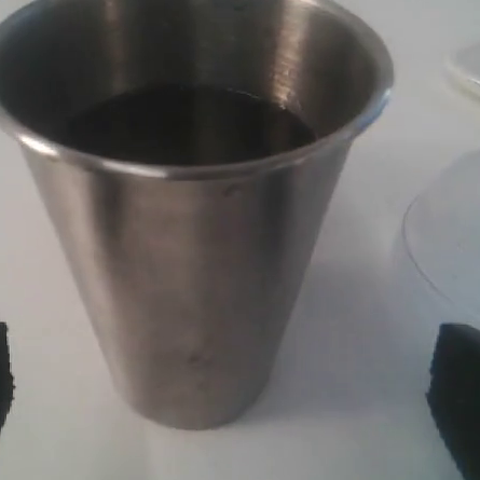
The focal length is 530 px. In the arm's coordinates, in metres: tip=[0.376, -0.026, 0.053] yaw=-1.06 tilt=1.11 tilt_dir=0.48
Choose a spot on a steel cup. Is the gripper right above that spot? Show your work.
Steel cup: pixel (193, 243)
Where the gripper would land: (207, 456)
Offset right in the image ≈ -0.007 m
Offset up in the image ≈ 0.006 m
Image right, in the arm's axes = (cos(yaw), sin(yaw)) = (cos(-1.06), sin(-1.06)) = (0.489, -0.872)
Image up, in the arm's axes = (-sin(yaw), cos(yaw)) = (0.872, 0.489)
Move = offset right × image right + offset up × image up = -0.007 × (0.489, -0.872) + 0.006 × (0.872, 0.489) = (0.002, 0.009) m
Goal = tip + move = (0.376, -0.026) + (0.002, 0.009) = (0.378, -0.017) m
Distance to move = √(0.002² + 0.009²) = 0.009 m
Lined up (within 0.02 m)? 0.009 < 0.02, so yes
